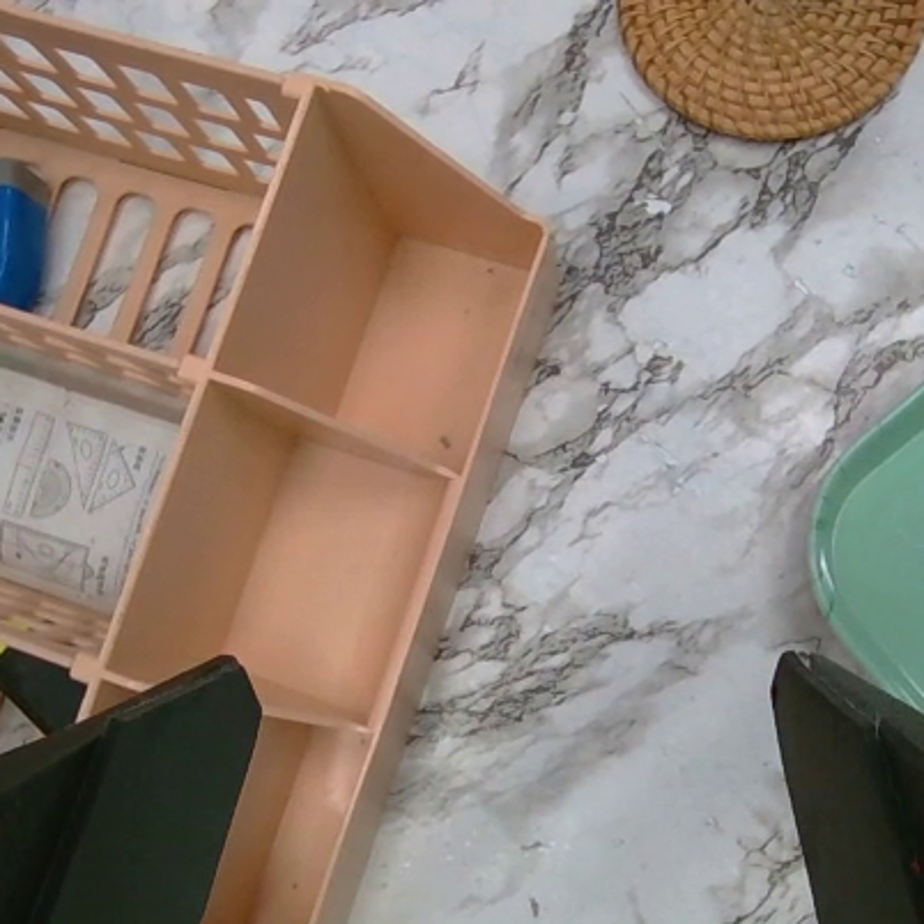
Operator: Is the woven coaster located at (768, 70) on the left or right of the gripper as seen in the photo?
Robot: right
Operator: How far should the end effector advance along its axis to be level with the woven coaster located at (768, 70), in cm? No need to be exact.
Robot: 25
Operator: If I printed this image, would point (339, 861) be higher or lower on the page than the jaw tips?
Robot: lower
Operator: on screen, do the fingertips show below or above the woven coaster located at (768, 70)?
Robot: below
